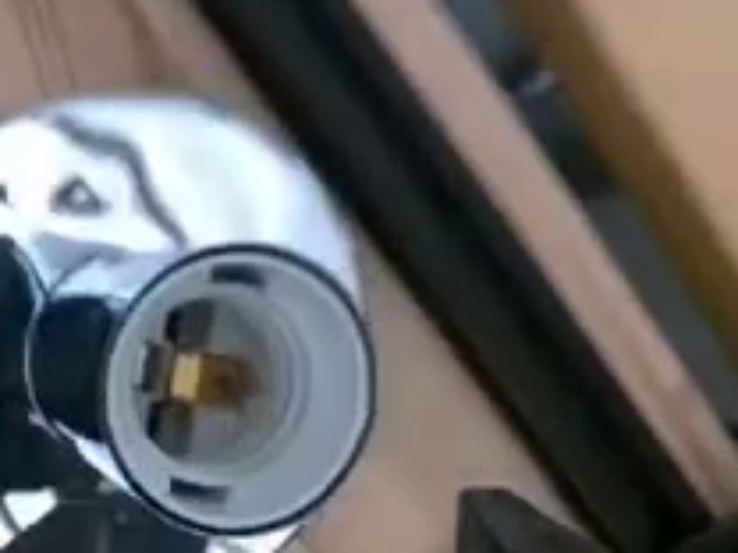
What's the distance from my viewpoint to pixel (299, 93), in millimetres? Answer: 232 millimetres
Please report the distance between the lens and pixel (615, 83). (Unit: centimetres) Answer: 27.9 centimetres
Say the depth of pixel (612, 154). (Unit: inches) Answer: 11.3 inches
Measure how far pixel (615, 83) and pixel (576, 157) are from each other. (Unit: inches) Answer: 0.7 inches
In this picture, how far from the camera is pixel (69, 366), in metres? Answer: 0.215 metres
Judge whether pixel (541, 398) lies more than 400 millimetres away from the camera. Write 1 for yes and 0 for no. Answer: 0
